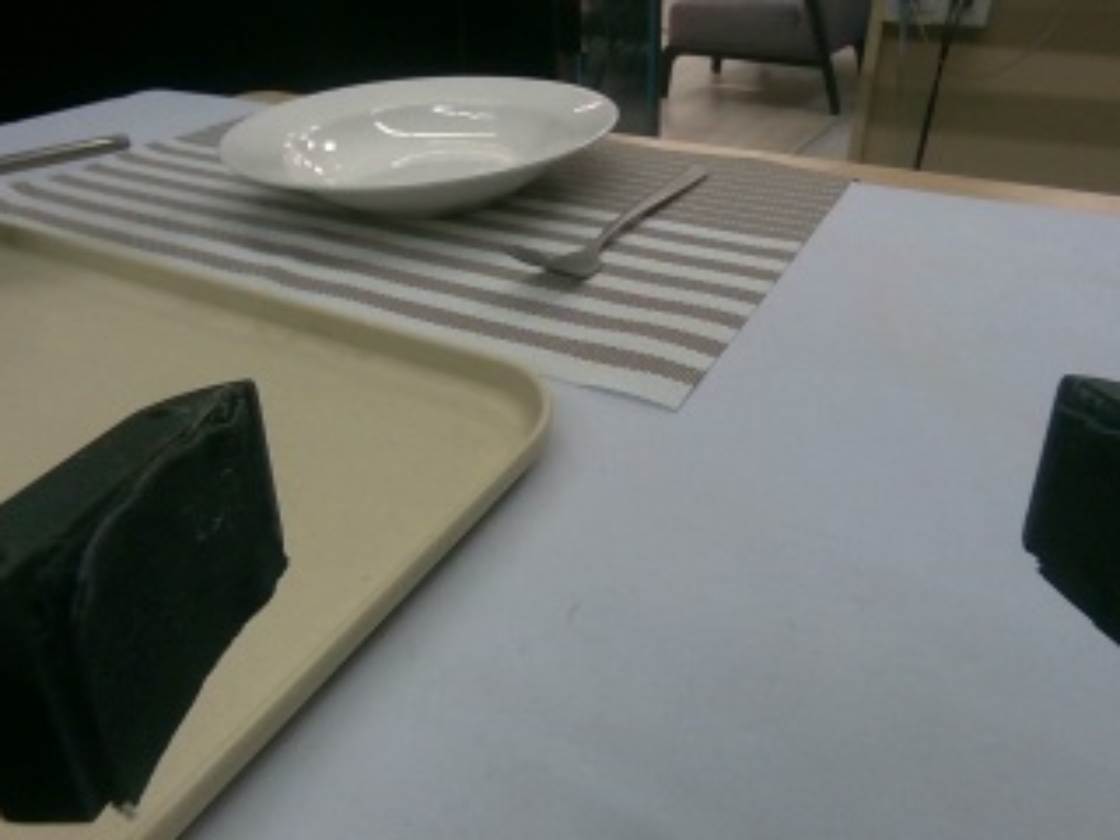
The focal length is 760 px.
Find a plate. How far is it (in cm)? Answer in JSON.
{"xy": [418, 141], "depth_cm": 47.3}
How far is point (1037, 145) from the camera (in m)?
1.33
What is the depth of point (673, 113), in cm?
311.0
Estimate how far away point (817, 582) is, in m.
0.19
